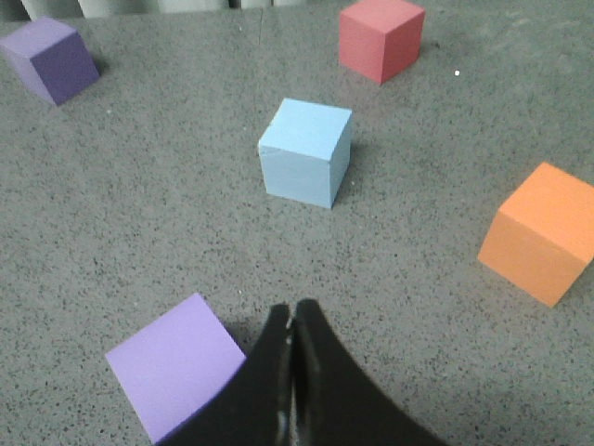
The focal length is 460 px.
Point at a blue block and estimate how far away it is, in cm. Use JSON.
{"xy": [303, 148], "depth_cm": 35.1}
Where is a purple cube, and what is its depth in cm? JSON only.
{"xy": [46, 51], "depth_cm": 46.0}
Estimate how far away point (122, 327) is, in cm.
33.3
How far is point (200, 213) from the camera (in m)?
0.394
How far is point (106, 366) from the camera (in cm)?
31.6
